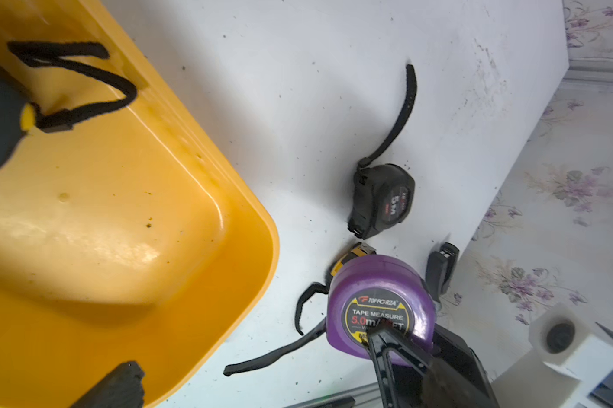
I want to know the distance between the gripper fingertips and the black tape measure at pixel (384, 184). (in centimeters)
Approx. 24.6 cm
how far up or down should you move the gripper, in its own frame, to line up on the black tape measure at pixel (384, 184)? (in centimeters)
Down: 2.6 cm
